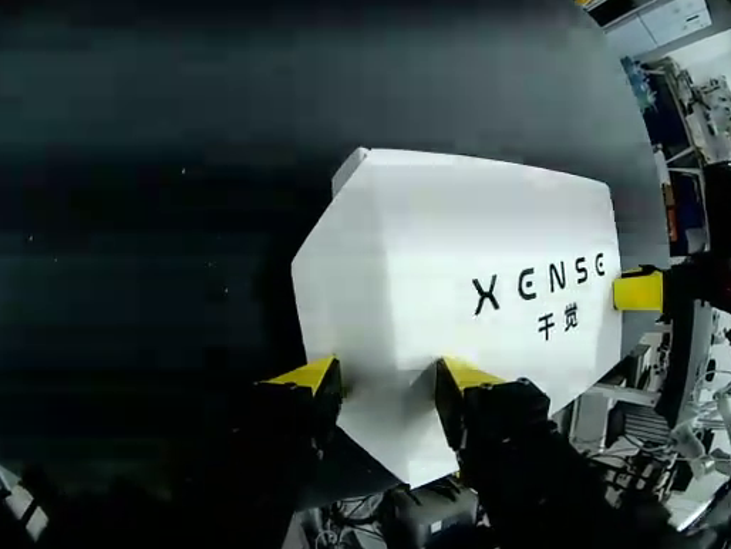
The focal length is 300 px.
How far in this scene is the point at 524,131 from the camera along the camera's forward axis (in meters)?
0.188

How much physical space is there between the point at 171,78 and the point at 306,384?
15.7 cm

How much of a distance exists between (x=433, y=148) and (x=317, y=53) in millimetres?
88

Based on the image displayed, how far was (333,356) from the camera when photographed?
114 mm

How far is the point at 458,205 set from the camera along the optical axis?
0.113 meters

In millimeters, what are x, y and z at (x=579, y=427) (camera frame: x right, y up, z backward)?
(1193, -923, -1237)

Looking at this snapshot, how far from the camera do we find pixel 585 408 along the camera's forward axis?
120.6 centimetres

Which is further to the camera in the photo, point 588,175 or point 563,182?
point 588,175

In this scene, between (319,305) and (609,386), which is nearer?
(319,305)

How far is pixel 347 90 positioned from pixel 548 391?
198 millimetres

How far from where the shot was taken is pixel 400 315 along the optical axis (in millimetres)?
106

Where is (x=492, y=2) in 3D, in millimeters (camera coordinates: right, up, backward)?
(128, 284, -195)

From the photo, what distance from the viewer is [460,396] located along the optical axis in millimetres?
85

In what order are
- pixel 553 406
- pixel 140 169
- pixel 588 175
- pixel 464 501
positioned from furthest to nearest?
pixel 464 501, pixel 588 175, pixel 553 406, pixel 140 169

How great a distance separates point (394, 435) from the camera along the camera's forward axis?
110 millimetres

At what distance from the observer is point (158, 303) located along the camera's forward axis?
0.108 m

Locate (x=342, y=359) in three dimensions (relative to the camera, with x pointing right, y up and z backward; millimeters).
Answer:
(-9, -33, -114)

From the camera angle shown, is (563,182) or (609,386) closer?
(563,182)

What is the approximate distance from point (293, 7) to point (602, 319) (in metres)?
0.284

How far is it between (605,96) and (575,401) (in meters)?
1.626

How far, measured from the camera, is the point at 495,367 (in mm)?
121

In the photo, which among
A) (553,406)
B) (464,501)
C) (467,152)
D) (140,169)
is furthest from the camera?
(464,501)

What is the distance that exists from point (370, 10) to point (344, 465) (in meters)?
0.279
